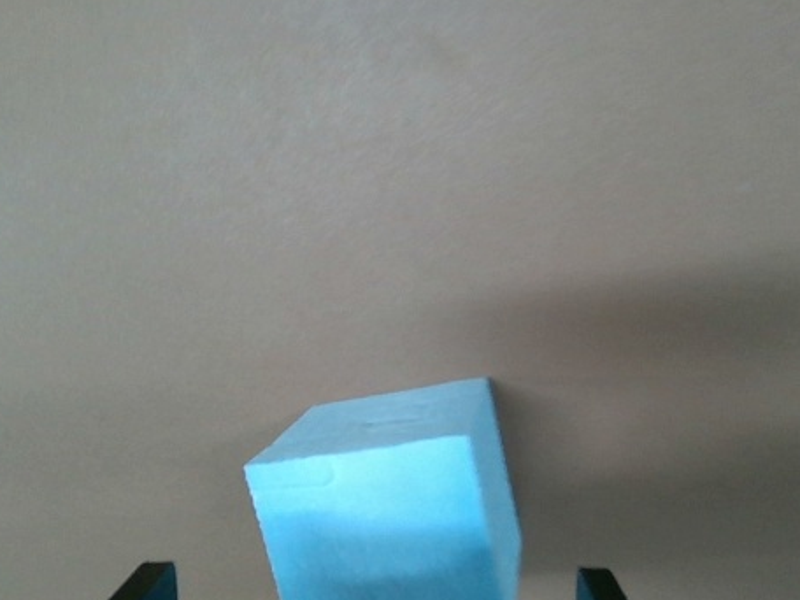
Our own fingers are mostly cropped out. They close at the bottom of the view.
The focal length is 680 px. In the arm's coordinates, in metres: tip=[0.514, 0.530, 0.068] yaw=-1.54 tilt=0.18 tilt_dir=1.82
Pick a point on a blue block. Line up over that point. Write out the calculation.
Blue block: pixel (381, 493)
Spot straight below the gripper: (387, 569)
Offset right in the image: about 0.000 m
Offset up in the image: about 0.020 m
Image right, in the arm's axes = (cos(yaw), sin(yaw)) = (cos(-1.54), sin(-1.54)) = (0.031, -1.000)
Image up, in the arm's axes = (-sin(yaw), cos(yaw)) = (1.000, 0.031)
Move = offset right * image right + offset up * image up = 0.000 * (0.031, -1.000) + 0.020 * (1.000, 0.031) = (0.020, 0.001) m
Target = tip + move = (0.514, 0.530) + (0.020, 0.001) = (0.534, 0.531) m
Distance to move = sqrt(0.020^2 + 0.001^2) = 0.02002 m
Lined up already (within 0.02 m)? 0.02002 >= 0.02, so no
